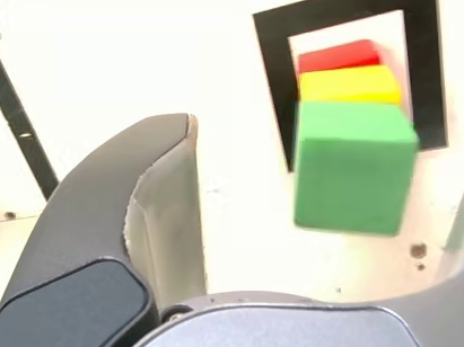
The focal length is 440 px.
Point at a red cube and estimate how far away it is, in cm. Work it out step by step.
Pixel: (338, 56)
Edges: (298, 60), (380, 51)
Size in pixels = √((380 - 298)² + (60 - 51)²) = 82 px
Actual size ≈ 4.3 cm
Distance from the camera = focal length × actual size / size in pixels = 440 × 4.3 / 82 = 23.1 cm
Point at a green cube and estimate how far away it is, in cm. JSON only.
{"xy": [351, 166], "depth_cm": 16.1}
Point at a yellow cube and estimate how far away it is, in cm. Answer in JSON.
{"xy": [349, 87], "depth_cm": 19.4}
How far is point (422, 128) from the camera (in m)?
0.266
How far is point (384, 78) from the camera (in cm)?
19.7
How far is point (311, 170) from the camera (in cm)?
16.5
